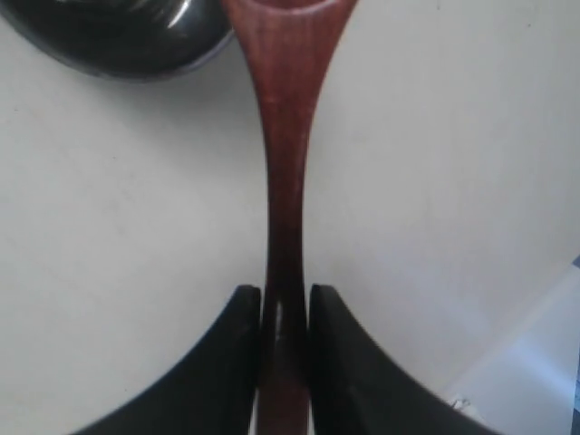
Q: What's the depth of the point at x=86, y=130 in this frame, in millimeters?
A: 182
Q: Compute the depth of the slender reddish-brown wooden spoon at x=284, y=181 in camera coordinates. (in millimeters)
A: 97
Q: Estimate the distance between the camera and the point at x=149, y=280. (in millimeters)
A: 231
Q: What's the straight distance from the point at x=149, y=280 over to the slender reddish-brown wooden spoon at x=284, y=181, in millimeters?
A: 158
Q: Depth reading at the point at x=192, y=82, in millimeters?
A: 195
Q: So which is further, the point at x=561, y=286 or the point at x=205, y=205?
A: point at x=561, y=286
